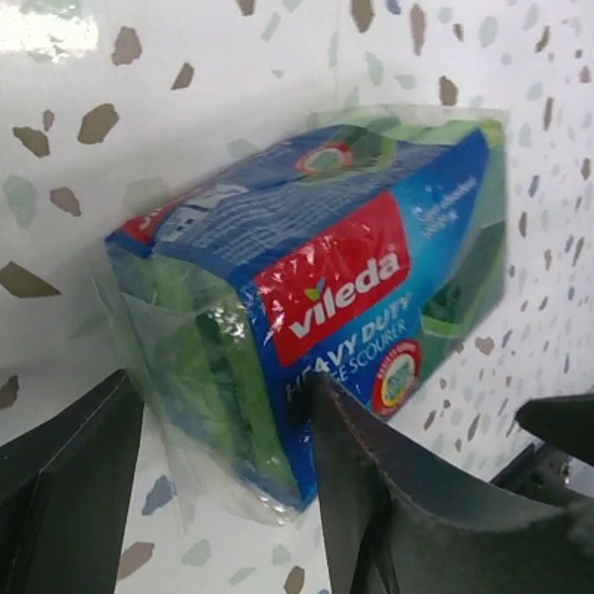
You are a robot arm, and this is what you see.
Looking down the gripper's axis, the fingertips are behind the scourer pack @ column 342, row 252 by 19mm.
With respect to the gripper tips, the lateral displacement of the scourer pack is 30mm right.
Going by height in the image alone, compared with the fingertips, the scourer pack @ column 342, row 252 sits higher.
